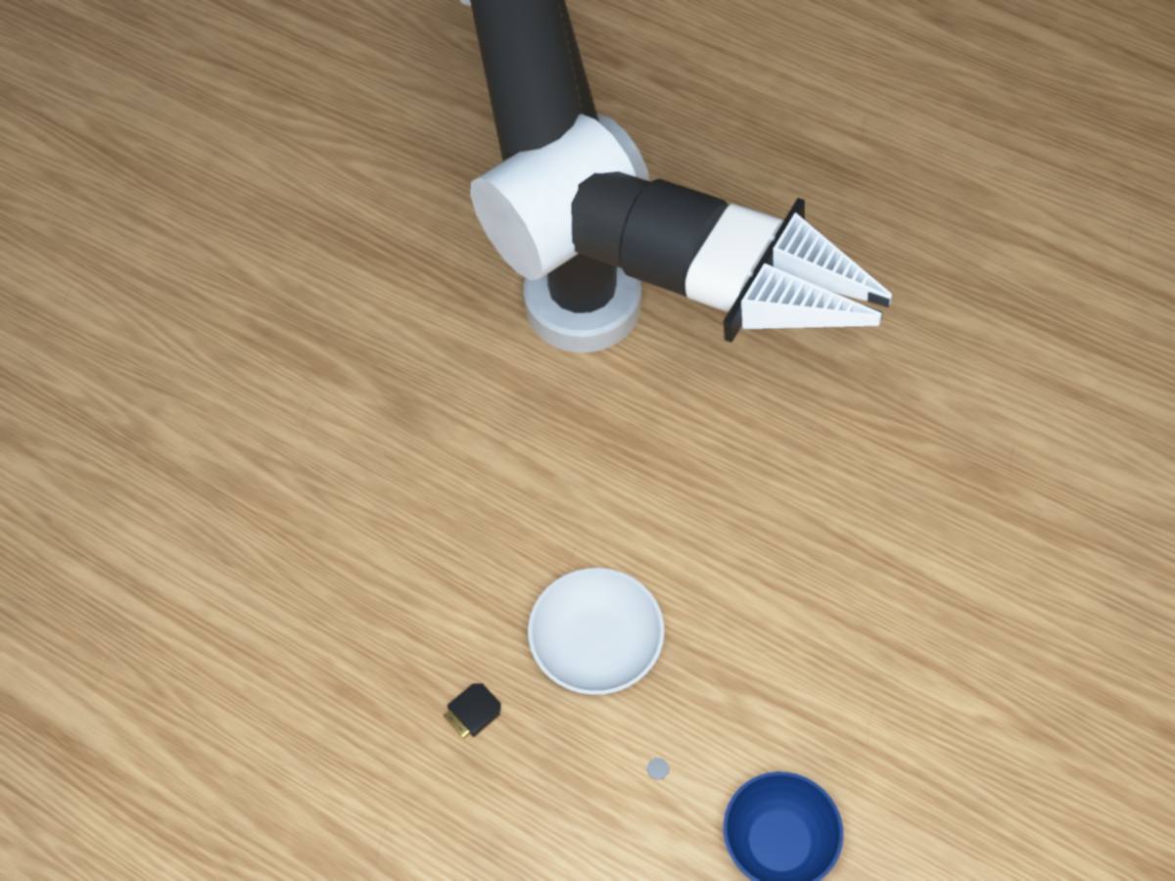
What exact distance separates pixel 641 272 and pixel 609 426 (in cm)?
35.2

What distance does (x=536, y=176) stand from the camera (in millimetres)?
1047

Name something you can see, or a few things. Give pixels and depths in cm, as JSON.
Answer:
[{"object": "coin", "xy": [658, 768], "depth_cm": 121.7}, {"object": "bowl", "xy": [782, 828], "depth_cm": 118.9}]

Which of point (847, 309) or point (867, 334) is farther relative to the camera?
point (867, 334)

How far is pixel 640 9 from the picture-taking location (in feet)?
5.396

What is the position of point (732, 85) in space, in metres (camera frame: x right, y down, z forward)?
(0.153, -0.373, 1.586)

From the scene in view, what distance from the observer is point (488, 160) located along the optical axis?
5.063 feet

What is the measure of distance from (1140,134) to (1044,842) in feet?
2.462

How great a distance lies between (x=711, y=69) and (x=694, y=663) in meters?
0.671

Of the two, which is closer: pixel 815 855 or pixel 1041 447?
pixel 815 855

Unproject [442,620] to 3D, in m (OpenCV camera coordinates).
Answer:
(-0.124, 0.153, 1.289)

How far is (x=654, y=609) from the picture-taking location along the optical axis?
4.144 ft

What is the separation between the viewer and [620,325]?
1.401 meters

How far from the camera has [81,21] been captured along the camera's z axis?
1655 mm

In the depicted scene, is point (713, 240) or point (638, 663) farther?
point (638, 663)

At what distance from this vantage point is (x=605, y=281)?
1374mm

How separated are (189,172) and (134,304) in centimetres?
16.7

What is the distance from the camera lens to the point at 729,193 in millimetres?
1514
